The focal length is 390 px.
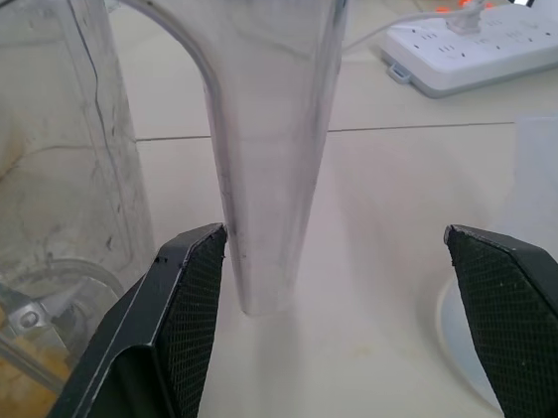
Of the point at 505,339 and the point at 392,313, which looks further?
the point at 392,313

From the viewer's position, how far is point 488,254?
0.267ft

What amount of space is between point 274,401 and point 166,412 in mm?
109

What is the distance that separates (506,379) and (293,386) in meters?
0.107

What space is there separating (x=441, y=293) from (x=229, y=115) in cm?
17.1

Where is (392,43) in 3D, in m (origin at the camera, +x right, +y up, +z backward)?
(0.100, 0.146, -0.343)

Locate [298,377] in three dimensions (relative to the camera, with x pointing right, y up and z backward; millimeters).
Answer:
(8, -73, -166)

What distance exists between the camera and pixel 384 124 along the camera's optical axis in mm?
299

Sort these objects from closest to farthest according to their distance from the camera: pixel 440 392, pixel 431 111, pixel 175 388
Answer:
pixel 175 388 < pixel 440 392 < pixel 431 111

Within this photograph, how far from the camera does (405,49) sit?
0.335 m

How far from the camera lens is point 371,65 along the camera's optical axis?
358 mm

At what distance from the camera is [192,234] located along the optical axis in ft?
0.279

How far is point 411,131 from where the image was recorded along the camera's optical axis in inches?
11.65

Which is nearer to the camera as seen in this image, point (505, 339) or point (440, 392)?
point (505, 339)

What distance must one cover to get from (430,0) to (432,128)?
245mm

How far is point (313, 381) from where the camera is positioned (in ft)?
0.545

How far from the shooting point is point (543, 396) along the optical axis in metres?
0.063

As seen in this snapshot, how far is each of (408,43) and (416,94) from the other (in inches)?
1.86

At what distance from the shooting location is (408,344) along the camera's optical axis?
0.182m

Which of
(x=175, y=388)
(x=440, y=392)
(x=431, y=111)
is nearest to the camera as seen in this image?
(x=175, y=388)

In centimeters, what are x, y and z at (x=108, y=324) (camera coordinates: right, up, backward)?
(-2.7, -1.8, -6.1)

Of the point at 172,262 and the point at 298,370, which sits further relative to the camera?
the point at 298,370
